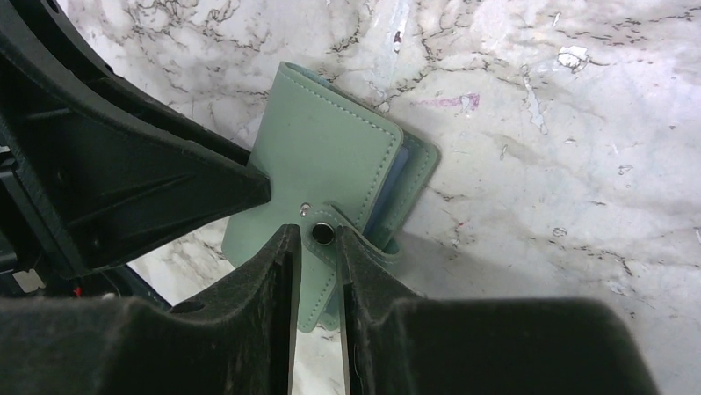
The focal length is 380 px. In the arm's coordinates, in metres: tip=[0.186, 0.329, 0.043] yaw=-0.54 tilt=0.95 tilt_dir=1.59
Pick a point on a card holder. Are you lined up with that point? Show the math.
Card holder: pixel (348, 166)
Going straight down, the gripper lands at: (326, 231)
Gap right in the picture ≈ 0.007 m
Gap up in the picture ≈ 0.027 m
Picture right, in the arm's axes = (cos(yaw), sin(yaw)) = (cos(-0.54), sin(-0.54)) = (0.858, -0.514)
Picture up, in the arm's axes = (-sin(yaw), cos(yaw)) = (0.514, 0.858)
Move = gap right × picture right + gap up × picture up = 0.007 × (0.858, -0.514) + 0.027 × (0.514, 0.858) = (0.020, 0.020) m
Goal = tip + move = (0.186, 0.329) + (0.020, 0.020) = (0.206, 0.349) m
Distance to move = √(0.020² + 0.020²) = 0.028 m
Lined up (within 0.02 m)? 0.028 ≥ 0.02, so no
